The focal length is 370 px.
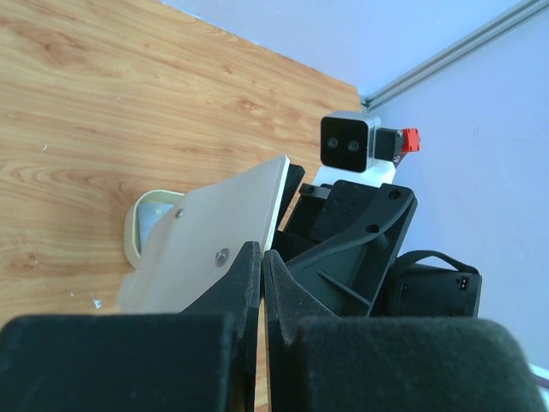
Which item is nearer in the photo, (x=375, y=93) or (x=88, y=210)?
(x=88, y=210)

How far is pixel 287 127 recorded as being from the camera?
2.371 feet

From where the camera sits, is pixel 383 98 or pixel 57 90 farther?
pixel 383 98

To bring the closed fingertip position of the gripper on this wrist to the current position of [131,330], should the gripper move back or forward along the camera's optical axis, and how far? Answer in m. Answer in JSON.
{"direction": "back", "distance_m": 0.115}

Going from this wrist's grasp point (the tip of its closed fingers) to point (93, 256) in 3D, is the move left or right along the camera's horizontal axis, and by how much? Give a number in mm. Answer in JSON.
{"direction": "left", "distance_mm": 208}

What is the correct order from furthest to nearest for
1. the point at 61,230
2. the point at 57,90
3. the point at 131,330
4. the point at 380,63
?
the point at 380,63 > the point at 57,90 > the point at 61,230 > the point at 131,330

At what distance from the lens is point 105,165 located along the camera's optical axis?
46.9 cm

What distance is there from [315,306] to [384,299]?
0.228 meters

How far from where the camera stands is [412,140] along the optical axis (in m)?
0.289

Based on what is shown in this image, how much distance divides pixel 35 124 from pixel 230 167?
27.4 centimetres

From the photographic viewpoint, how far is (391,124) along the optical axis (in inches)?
37.80

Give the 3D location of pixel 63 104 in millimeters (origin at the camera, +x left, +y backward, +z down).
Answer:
(265, -456, -127)

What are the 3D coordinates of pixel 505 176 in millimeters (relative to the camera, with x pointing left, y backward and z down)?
(-465, -750, -59)

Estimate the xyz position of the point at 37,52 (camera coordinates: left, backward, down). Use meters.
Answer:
(0.297, -0.454, -0.192)

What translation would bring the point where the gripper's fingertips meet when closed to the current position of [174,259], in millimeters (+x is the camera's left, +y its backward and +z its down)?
(53, -61, 11)

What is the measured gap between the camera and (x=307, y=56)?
2.623 ft

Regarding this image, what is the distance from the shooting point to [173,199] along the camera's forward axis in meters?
0.487

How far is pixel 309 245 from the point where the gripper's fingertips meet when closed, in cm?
11.6

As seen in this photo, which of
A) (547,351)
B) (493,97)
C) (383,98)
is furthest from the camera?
(383,98)

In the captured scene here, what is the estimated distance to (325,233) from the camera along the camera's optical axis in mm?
259

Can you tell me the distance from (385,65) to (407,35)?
0.097 meters

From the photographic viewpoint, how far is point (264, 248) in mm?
152

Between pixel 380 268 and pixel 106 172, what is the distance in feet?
1.234

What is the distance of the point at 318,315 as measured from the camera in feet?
0.264

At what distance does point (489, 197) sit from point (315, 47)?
477 mm

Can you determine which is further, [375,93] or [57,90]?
[375,93]

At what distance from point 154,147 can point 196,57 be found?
0.201 metres
